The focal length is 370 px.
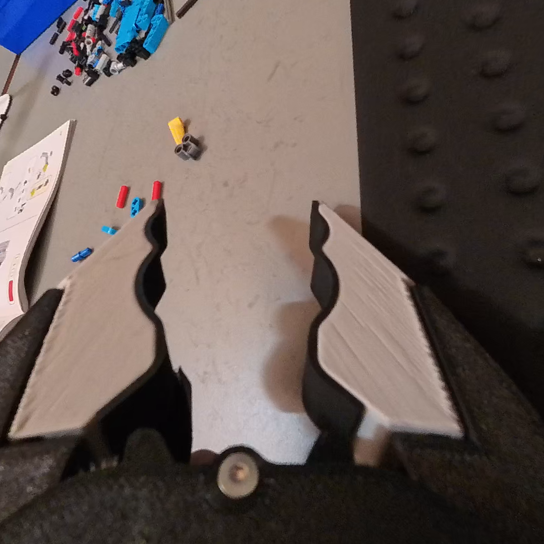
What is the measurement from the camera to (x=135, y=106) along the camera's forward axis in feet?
0.893

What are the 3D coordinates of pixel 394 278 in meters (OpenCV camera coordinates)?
(0.031, 0.001, 0.098)

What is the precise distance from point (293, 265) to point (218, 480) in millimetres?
115

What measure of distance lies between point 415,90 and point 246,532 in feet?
0.459

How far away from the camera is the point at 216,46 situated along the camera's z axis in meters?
0.238

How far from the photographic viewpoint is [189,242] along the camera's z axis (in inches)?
7.85

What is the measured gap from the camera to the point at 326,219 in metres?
0.121

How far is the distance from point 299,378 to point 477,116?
110 mm

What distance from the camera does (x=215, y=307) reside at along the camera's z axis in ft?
0.585

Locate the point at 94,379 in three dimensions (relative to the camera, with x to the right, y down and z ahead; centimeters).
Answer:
(-3.4, 2.0, 6.9)

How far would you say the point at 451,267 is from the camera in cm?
11.2

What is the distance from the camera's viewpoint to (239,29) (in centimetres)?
23.0

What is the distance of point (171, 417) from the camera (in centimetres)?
16.6

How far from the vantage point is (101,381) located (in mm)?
68

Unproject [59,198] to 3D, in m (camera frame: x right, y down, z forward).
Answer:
(-0.183, -0.064, 0.295)
